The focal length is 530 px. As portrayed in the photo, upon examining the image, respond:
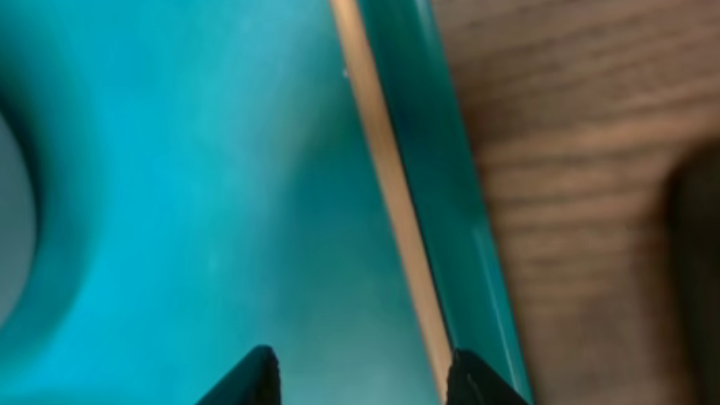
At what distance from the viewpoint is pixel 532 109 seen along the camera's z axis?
13.3 cm

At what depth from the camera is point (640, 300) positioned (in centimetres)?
14.4

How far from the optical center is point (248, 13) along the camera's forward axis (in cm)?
12.7

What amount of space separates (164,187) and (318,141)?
0.141ft

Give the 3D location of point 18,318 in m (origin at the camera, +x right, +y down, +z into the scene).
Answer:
(-0.098, 0.033, 0.154)

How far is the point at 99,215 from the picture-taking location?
14.3 centimetres

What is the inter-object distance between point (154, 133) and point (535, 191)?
3.91 inches

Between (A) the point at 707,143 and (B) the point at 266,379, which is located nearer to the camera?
(B) the point at 266,379

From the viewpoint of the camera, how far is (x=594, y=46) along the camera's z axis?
128 mm

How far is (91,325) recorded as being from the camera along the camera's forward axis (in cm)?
15.3

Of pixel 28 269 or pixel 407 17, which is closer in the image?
pixel 407 17

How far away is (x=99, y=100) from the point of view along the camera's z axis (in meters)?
0.135

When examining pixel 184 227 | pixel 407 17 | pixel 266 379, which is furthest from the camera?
pixel 184 227

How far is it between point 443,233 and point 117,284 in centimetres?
9.1

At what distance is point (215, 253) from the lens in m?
0.145

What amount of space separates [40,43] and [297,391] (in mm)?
116

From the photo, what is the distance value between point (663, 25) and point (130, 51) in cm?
13.1

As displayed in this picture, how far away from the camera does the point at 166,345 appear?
0.154m

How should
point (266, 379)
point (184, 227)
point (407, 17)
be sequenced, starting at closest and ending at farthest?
1. point (266, 379)
2. point (407, 17)
3. point (184, 227)

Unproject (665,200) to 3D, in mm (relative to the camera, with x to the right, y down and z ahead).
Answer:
(79, 0, 137)

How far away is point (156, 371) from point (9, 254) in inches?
2.13

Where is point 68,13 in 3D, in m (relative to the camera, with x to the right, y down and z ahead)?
(-0.072, -0.047, 0.129)
